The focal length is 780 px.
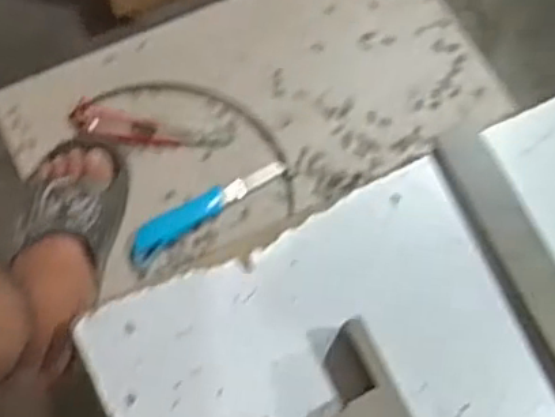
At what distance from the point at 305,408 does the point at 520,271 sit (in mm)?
237

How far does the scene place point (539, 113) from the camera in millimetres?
854

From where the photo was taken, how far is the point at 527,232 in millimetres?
754

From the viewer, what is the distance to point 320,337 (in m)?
0.748

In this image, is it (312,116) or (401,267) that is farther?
(312,116)

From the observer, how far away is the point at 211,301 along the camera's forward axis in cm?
75.2

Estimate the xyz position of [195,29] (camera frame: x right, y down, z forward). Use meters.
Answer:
(-0.106, -0.230, 1.003)

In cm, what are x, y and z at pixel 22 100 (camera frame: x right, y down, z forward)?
(-31.9, -13.6, 95.8)

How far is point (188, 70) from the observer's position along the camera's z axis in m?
0.984

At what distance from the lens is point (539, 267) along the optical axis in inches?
29.38

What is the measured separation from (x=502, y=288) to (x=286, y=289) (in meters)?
0.203

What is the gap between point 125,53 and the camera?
3.237 ft

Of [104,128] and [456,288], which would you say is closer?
[456,288]

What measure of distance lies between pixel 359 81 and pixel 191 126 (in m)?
0.222

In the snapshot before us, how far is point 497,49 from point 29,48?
3.381ft

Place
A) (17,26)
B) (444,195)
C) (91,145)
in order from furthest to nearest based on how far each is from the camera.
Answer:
1. (17,26)
2. (91,145)
3. (444,195)

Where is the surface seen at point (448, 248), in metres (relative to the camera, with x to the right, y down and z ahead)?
(0.165, 0.039, 0.781)

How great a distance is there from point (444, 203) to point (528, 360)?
0.551 feet

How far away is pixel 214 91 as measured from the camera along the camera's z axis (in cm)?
98.1

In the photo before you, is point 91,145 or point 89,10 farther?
point 89,10

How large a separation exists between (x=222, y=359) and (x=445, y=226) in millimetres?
255

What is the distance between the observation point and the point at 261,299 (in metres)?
0.757

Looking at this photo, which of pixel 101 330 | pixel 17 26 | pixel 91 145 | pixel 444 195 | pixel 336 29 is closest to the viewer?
pixel 101 330
